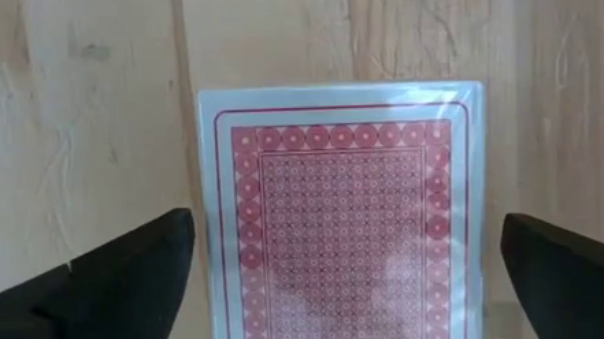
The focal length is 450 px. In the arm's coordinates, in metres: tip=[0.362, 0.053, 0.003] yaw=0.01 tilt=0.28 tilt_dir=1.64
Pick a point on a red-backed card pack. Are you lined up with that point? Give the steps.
Red-backed card pack: pixel (344, 234)
Going straight down, the gripper lands at: (349, 219)
Error right in the image ≈ -0.001 m
Error up in the image ≈ -0.004 m
Image right, in the arm's axes = (cos(yaw), sin(yaw)) = (cos(0.01), sin(0.01)) = (1.000, 0.010)
Image up, in the arm's axes = (-sin(yaw), cos(yaw)) = (-0.010, 1.000)
Move = error right · image right + error up · image up = -0.001 · (1.000, 0.010) + (-0.004) · (-0.010, 1.000) = (-0.001, -0.004) m
New position = tip + move = (0.362, 0.053) + (-0.001, -0.004) = (0.361, 0.049) m
Distance to move = √((-0.001)² + (-0.004)²) = 0.004 m
Lined up (within 0.02 m)? 0.004 < 0.02, so yes
